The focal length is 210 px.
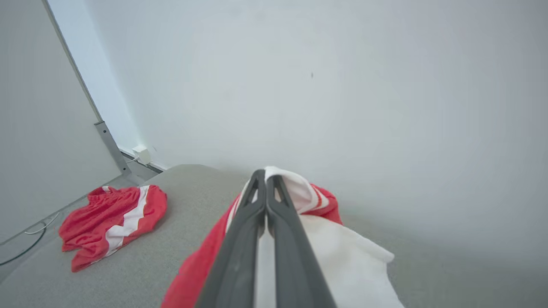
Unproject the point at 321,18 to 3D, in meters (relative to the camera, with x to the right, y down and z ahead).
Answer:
(0.095, -0.263, 0.406)

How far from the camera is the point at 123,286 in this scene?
0.31 meters

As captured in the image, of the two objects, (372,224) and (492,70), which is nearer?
(492,70)

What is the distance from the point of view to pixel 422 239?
492mm

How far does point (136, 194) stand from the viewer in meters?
0.46

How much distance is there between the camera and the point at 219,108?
0.65 m

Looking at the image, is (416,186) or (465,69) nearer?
(465,69)

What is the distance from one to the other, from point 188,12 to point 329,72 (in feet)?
1.38

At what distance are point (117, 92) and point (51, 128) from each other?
294 millimetres

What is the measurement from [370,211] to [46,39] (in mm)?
1285

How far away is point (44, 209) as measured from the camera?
87.7 cm

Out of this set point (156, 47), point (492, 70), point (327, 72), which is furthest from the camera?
point (156, 47)

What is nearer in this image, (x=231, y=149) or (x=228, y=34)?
(x=228, y=34)

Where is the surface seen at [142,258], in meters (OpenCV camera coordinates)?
(-0.223, 0.181, 0.354)

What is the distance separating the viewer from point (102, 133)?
3.245ft

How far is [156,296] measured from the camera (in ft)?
0.99

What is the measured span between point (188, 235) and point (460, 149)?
0.53 metres

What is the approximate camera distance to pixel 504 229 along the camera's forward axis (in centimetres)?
39.3

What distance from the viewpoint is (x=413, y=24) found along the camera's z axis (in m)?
0.34

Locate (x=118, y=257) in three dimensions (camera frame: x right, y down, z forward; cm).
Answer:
(-26.7, 18.2, 35.6)

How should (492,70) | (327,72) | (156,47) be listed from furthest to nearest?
(156,47)
(327,72)
(492,70)

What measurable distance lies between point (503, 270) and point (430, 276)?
9.77 inches

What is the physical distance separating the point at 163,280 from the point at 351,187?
0.44m
